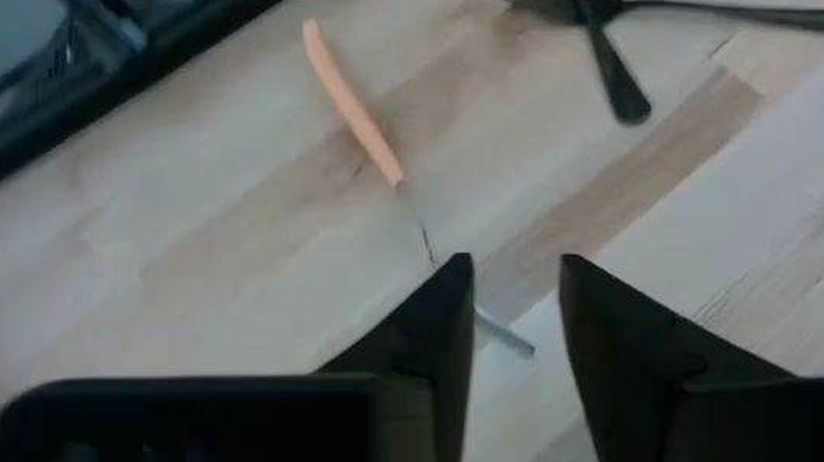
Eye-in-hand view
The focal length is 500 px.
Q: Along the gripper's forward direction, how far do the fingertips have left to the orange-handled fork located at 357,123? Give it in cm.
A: The orange-handled fork located at 357,123 is 14.6cm ahead.
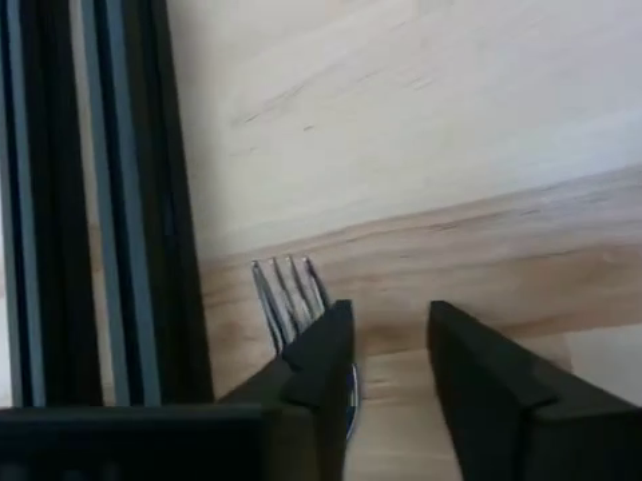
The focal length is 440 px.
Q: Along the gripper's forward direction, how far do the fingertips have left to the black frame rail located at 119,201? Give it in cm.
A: The black frame rail located at 119,201 is 3.7cm ahead.
